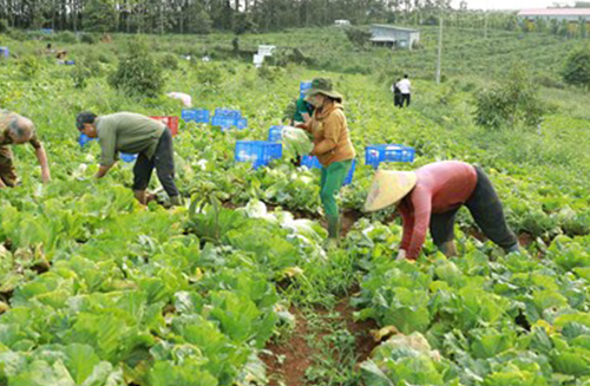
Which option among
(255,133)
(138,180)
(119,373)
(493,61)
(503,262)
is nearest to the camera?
(119,373)

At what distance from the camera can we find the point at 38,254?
13.5 ft

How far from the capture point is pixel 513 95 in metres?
15.7

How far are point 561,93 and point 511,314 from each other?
104 feet

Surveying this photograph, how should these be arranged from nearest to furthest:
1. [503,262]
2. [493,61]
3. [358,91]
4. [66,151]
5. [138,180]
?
[503,262] < [138,180] < [66,151] < [358,91] < [493,61]

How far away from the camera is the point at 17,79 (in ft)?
61.2

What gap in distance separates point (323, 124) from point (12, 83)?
14783 millimetres

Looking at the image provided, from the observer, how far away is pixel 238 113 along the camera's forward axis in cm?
1234

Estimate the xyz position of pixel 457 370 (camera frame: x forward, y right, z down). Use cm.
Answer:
(333, 81, 89)

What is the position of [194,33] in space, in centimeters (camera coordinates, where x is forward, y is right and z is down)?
(6985, -1123, -1773)

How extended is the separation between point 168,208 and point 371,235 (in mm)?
2138

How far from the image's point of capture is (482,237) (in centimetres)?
695

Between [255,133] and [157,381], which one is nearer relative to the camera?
[157,381]

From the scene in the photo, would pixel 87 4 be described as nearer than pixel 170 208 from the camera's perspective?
No

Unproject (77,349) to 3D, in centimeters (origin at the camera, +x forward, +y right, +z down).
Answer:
(255, -89, 64)

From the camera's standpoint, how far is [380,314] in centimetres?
413

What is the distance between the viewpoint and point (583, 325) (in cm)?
377

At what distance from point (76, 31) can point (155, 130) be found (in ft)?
192

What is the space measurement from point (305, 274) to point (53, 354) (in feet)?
8.71

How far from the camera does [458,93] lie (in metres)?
27.9

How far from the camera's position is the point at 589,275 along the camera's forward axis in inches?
191

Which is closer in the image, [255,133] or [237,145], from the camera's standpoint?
[237,145]

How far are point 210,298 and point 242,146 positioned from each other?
5130mm
